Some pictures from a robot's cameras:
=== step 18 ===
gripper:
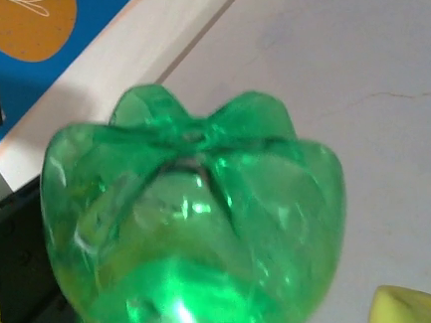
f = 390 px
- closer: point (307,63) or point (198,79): point (307,63)
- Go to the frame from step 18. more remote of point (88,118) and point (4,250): point (88,118)
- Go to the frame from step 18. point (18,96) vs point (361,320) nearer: point (361,320)
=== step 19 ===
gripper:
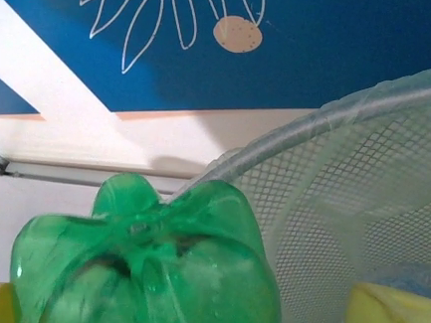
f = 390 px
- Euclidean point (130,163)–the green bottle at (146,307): 47.8 cm
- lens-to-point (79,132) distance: 50.2 cm
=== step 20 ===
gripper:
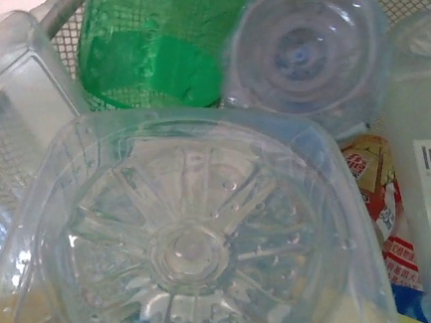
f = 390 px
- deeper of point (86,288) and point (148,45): point (148,45)
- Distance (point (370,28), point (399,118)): 5.4 cm
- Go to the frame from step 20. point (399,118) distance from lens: 15.0 cm
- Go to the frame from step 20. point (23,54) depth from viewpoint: 10.4 cm
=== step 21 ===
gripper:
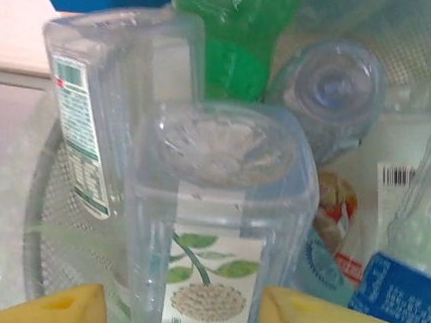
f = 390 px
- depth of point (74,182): 18.4 cm
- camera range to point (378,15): 22.8 cm
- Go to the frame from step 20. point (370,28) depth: 10.7 cm
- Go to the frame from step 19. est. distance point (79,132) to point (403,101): 44.3 cm
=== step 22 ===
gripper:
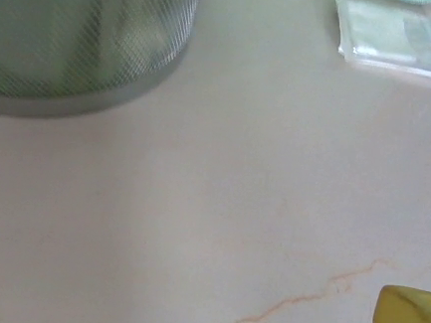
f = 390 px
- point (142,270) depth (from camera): 18.1 cm
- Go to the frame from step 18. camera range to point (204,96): 58.0 cm
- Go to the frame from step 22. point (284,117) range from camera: 26.5 cm
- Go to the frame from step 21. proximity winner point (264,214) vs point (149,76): point (264,214)
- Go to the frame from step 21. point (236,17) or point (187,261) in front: point (187,261)
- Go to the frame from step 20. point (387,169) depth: 23.0 cm
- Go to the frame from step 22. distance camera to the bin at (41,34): 18.2 cm
